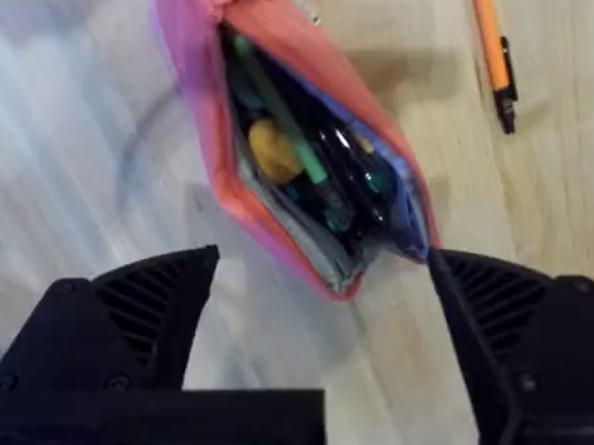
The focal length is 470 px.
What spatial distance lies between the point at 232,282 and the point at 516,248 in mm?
220

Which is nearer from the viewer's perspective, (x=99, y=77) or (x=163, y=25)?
(x=163, y=25)

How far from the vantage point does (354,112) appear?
8.83 inches

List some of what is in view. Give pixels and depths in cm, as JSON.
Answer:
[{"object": "orange pen", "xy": [494, 57], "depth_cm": 30.0}]

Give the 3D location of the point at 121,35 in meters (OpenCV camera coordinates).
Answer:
(-0.108, -0.116, 0.293)

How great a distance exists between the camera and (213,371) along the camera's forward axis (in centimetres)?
38.6

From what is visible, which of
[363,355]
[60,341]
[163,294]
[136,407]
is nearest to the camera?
[136,407]

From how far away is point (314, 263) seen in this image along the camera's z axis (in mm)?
264

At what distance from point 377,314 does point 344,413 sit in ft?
0.328

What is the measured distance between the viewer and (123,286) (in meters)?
0.156

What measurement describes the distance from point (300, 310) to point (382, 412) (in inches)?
4.96

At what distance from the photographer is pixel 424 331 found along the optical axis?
381 mm

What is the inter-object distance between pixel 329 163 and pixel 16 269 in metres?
0.240

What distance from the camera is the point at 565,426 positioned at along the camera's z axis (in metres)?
0.100

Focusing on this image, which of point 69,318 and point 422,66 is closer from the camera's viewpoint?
point 69,318

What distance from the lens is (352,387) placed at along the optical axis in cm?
39.7

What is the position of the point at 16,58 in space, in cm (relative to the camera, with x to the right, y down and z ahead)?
(-17.3, -10.1, 29.6)

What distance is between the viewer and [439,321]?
378mm
